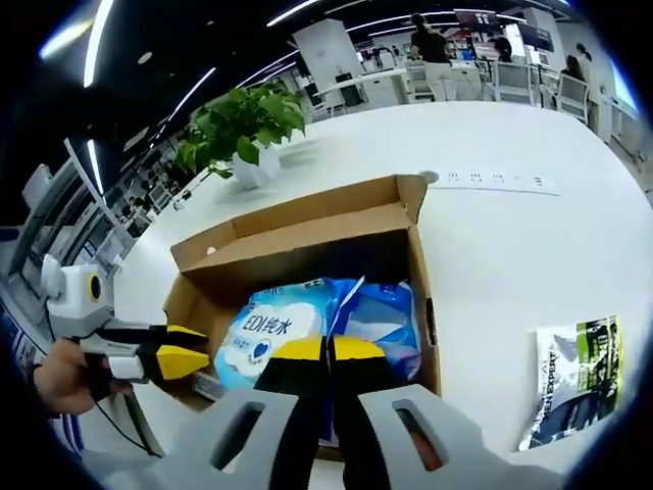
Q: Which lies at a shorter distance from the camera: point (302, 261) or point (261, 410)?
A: Point (261, 410)
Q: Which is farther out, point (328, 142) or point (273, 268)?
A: Point (328, 142)
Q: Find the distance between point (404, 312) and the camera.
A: 14.1 centimeters
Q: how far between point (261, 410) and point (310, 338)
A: 5.3 centimeters
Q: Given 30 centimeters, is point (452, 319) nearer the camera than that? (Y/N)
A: Y
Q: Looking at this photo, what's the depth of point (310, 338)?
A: 10.3 centimeters
